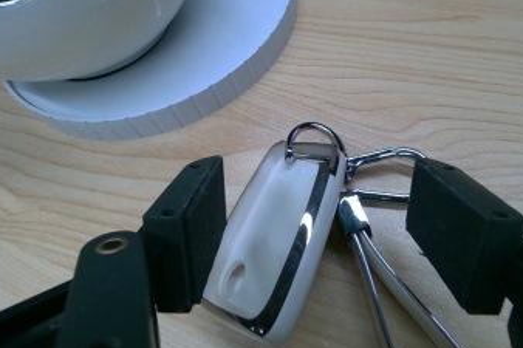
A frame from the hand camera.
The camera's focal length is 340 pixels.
<question>How long is the white key fob at column 266, row 260, measured along its longest visible side?</question>
<answer>Around 6.5cm</answer>
<question>How far off is the bowl at column 48, row 33 from the white key fob at column 266, row 260?</question>
<answer>Around 10.7cm</answer>
